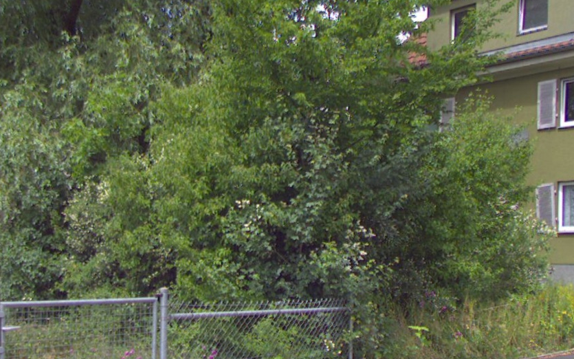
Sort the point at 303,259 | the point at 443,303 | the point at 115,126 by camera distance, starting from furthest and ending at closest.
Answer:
the point at 115,126, the point at 443,303, the point at 303,259

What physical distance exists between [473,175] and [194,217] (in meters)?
5.45

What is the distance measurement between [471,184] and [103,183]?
614 centimetres

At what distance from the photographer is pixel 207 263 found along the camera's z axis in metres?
7.48

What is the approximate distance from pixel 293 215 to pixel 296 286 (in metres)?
0.88

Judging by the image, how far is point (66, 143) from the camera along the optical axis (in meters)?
12.7

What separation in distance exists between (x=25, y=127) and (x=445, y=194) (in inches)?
292

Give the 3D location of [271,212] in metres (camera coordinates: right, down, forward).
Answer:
(-0.17, 0.33, 7.17)

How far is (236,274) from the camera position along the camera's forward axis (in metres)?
8.32

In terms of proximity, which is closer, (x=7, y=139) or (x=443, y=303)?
(x=443, y=303)

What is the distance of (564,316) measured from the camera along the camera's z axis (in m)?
12.5

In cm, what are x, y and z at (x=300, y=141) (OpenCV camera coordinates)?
(12, -39, 771)

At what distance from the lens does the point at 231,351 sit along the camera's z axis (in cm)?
735

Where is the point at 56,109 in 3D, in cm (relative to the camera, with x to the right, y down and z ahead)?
(-454, -138, 1317)

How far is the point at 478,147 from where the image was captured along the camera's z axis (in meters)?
11.7

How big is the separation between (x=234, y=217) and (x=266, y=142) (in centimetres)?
96

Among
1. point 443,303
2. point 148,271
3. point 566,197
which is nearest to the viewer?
point 148,271

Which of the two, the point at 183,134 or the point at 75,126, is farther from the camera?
the point at 75,126

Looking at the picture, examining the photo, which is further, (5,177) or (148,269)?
(5,177)

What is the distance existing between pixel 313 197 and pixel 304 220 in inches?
18.1

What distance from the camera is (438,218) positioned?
36.6 ft

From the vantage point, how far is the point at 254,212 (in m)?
7.69

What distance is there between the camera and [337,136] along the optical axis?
8.59 meters
